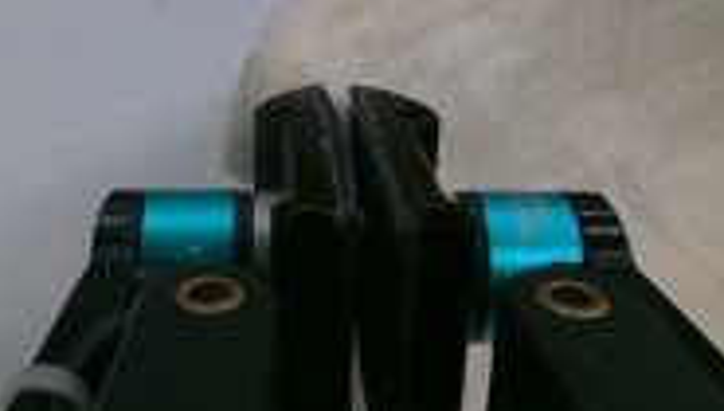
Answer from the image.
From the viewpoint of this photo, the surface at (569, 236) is 8.6 centimeters away.
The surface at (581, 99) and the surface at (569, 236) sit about 14.9 centimeters from each other.
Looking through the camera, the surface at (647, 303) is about 7.6 centimeters away.
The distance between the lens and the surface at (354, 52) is 16.1 centimeters.
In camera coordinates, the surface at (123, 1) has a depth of 21.4 centimeters.
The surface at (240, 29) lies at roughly 22.2 centimeters from the camera.
